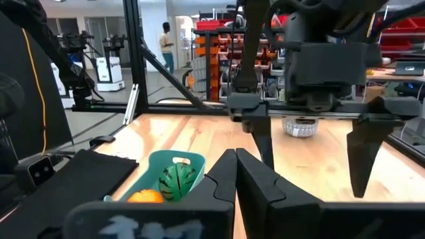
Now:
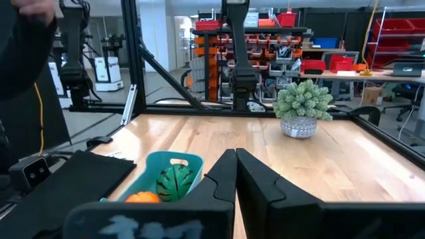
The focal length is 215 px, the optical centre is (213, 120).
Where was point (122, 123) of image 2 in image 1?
[124, 122]
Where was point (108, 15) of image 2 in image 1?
[110, 15]
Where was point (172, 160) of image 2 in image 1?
[174, 159]
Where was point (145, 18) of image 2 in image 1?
[146, 19]
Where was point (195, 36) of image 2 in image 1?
[196, 36]
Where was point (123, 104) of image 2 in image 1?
[125, 104]
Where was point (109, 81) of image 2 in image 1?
[110, 81]
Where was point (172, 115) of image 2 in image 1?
[175, 114]
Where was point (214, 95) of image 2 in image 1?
[215, 95]
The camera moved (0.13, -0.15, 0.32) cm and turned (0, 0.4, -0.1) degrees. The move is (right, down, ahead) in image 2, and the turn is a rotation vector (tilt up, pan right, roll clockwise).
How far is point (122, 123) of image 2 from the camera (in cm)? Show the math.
Match in image 1: (124, 122)
Lens distortion: small
Corrected for the turn = (124, 122) rotated by (0, -0.4, 0.1) degrees = (122, 122)
Parallax in y = 122 - 123 = -1 px, too small to triangulate
Depth ≈ 67.1 cm
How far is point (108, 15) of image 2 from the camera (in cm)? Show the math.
Match in image 1: (110, 15)
Lens distortion: small
Corrected for the turn = (110, 15) rotated by (0, -0.4, 0.1) degrees = (108, 14)
Parallax in y = 14 - 15 = -1 px, too small to triangulate
Depth ≈ 415.2 cm
